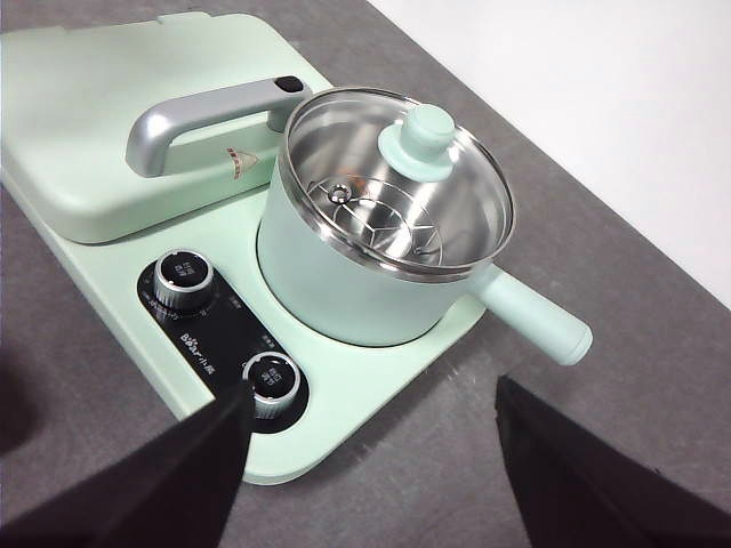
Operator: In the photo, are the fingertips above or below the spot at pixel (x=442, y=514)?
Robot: Above.
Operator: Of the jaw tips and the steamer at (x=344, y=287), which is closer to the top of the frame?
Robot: The steamer at (x=344, y=287).
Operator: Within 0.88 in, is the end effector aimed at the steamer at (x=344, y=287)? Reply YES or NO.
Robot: NO.
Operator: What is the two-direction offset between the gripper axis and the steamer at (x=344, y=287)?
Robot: Left by 0.7 in, then down by 1.8 in.
